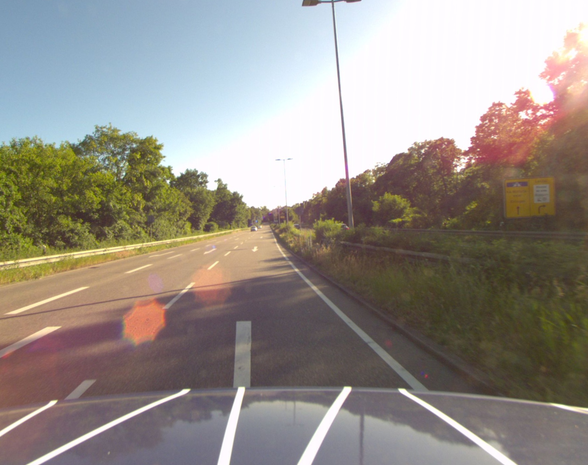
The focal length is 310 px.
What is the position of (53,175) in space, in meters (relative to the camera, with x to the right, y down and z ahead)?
(-17.91, -4.22, 20.51)

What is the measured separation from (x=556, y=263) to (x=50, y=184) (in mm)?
26261

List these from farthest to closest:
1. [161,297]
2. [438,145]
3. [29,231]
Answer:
[438,145]
[29,231]
[161,297]

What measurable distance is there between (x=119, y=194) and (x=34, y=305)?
82.0 ft

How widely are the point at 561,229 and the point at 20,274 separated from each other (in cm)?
2627

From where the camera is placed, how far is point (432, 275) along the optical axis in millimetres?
7013

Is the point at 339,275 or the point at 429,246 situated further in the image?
the point at 339,275

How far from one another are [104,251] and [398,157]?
71511 millimetres

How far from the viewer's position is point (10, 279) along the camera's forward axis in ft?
31.6

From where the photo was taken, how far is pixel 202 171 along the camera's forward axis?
218 feet

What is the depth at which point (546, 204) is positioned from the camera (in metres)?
20.5

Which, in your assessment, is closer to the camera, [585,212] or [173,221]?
[585,212]

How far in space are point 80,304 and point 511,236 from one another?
21.4m

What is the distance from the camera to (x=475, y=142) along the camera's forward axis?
53.8 meters

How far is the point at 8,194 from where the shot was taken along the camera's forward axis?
14.3m

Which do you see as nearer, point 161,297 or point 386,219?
point 161,297

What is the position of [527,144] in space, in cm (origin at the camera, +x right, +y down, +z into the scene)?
(2074, -806, 3280)

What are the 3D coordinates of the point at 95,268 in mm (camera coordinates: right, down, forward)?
(-10302, 1879, 14659)

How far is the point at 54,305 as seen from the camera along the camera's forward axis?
6.72m

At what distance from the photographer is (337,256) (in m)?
11.1

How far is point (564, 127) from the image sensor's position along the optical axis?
81.9ft

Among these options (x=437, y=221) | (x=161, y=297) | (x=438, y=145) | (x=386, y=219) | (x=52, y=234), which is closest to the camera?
(x=161, y=297)

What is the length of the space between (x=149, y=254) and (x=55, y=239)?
674cm
